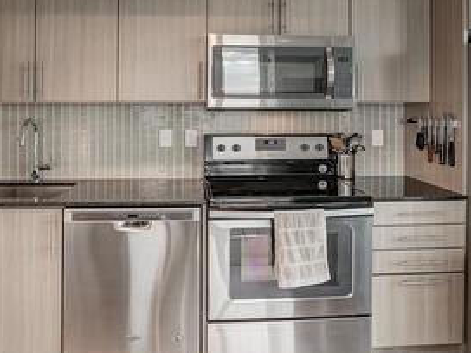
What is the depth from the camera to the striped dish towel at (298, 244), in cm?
260.0
